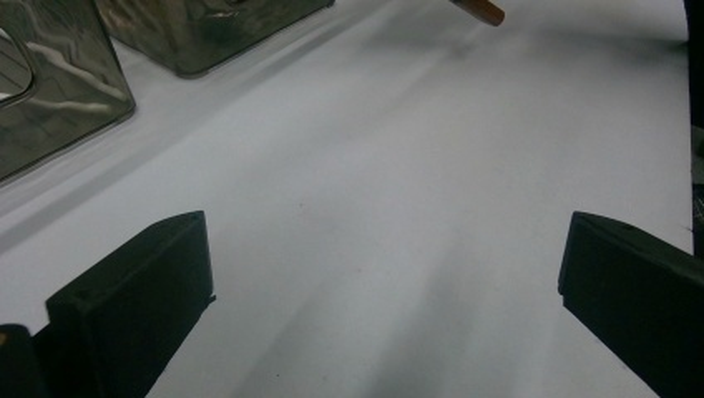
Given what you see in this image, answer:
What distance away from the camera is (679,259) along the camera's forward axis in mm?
63

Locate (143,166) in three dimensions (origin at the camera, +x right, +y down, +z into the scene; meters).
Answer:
(-0.096, -0.015, 0.165)

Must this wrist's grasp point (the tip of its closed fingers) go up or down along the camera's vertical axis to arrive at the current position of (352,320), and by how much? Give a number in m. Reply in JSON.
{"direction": "down", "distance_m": 0.038}

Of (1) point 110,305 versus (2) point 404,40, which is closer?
(1) point 110,305

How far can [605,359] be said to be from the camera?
137mm

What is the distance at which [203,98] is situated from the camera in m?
0.198

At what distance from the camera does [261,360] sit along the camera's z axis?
0.122 m

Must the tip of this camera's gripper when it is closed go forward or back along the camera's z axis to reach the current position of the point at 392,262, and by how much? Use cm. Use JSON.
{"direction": "forward", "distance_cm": 3.7}

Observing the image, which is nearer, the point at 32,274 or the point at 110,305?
the point at 110,305

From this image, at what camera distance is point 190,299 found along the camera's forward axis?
0.251 ft

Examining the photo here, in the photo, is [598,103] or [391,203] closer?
[391,203]

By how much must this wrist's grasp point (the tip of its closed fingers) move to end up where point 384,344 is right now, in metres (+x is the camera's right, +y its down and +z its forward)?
(0.002, 0.045, 0.017)

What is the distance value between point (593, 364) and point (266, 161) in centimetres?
16.1

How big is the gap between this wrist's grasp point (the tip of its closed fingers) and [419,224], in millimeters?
55

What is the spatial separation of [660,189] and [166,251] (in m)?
0.246

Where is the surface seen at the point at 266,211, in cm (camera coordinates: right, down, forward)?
(-3.8, 0.5, 15.9)

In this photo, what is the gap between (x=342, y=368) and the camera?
0.404 feet

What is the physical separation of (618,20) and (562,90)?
0.166 meters

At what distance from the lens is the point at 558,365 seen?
0.133 m

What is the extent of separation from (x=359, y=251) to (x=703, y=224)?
18.4 cm

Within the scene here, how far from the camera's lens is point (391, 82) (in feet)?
0.753

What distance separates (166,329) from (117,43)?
22.0 centimetres

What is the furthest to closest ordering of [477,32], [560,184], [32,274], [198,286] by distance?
[477,32], [560,184], [32,274], [198,286]

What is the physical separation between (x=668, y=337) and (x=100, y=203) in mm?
184

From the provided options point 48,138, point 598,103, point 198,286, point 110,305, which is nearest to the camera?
point 110,305

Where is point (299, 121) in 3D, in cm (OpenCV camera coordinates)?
(-2.9, -4.2, 19.6)

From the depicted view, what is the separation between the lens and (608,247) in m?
0.071
